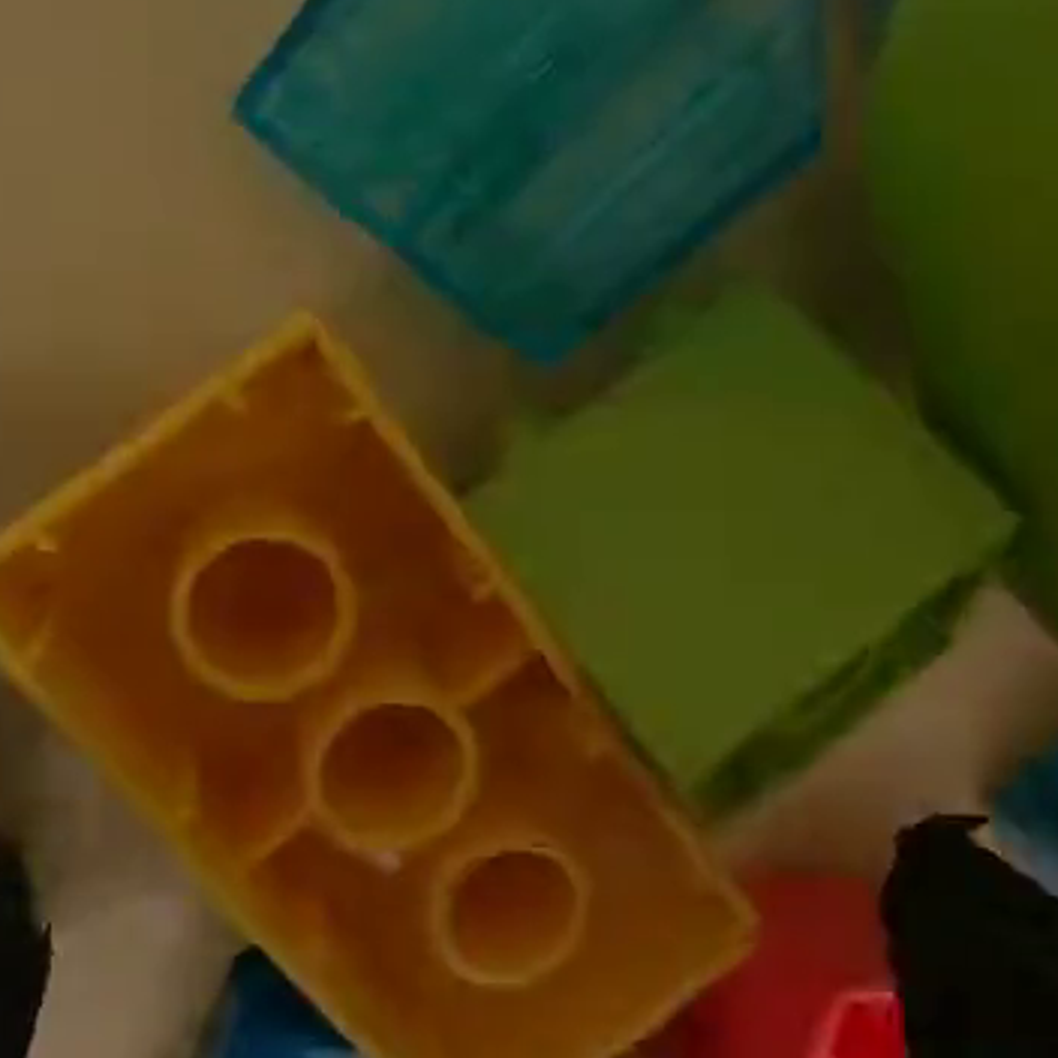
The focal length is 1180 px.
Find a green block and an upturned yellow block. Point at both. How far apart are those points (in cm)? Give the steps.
Green block: at (752, 539), depth ~ 9.2 cm
Upturned yellow block: at (332, 776), depth ~ 9.2 cm
Difference across the image ~ 3.8 cm
Depth difference = 9.2 - 9.2 = 0.0 cm
Total distance = sqrt(difference across the image**2 + depth difference**2) = sqrt(3.8**2 + 0.0**2) = 3.8 cm
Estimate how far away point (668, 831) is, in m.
0.097
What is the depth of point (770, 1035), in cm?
11.0
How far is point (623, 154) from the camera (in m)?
0.092
